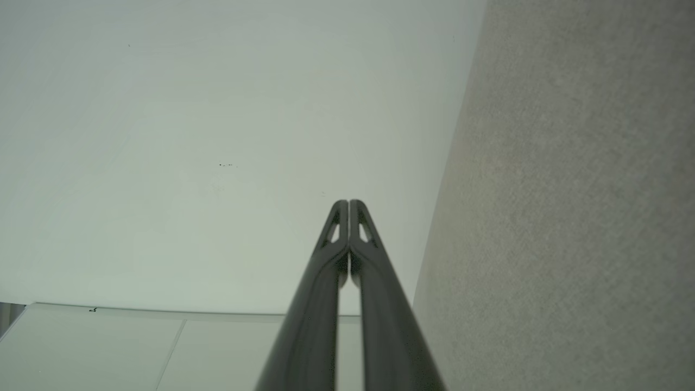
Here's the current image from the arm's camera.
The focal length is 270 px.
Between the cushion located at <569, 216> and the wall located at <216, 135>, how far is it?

about 67.6 cm

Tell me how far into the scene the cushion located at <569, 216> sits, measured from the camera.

about 16.8 cm

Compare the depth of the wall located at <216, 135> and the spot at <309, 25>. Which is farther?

the wall located at <216, 135>

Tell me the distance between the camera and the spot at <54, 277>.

about 94.9 cm

